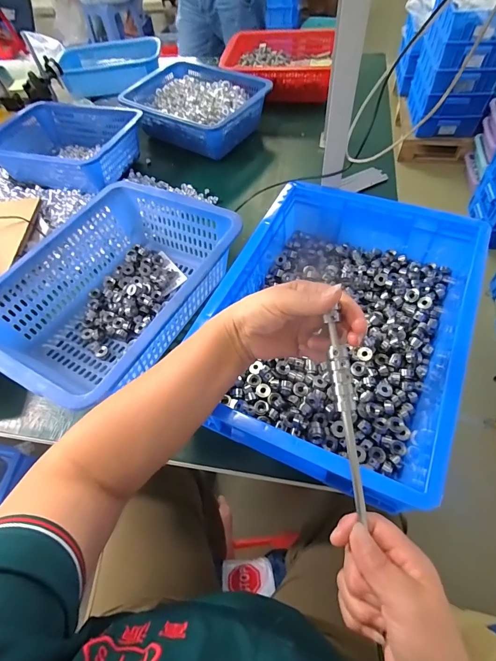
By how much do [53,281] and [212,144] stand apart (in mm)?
461

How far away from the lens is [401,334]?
494 millimetres

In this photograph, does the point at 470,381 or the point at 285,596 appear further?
the point at 470,381

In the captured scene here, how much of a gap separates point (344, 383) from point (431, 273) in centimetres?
34.3

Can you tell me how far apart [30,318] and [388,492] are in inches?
21.70

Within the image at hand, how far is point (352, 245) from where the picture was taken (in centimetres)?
61.2

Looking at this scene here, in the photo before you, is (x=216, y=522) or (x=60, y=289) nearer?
(x=60, y=289)

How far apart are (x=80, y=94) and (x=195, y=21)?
0.886 metres

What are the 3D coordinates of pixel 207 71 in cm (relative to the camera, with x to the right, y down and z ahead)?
(-10.1, -64.6, 87.3)

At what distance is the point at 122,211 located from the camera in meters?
0.632

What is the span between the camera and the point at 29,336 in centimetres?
55.8

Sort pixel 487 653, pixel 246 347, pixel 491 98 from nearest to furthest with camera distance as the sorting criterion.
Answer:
pixel 246 347 → pixel 487 653 → pixel 491 98

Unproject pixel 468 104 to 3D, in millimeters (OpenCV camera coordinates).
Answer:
(1142, -1171, 1817)

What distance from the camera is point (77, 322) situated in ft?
1.967

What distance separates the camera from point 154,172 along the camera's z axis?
81.9cm

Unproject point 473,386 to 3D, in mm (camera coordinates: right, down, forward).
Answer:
(846, 210, 1316)

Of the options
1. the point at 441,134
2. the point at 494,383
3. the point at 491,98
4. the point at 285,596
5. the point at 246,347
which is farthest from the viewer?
the point at 441,134

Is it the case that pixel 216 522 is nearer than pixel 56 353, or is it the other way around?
pixel 56 353

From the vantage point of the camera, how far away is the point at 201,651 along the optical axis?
217 millimetres

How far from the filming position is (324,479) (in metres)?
0.416

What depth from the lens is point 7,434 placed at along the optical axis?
0.509 meters

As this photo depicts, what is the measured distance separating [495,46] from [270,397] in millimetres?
2112

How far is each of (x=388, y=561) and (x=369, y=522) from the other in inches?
1.21
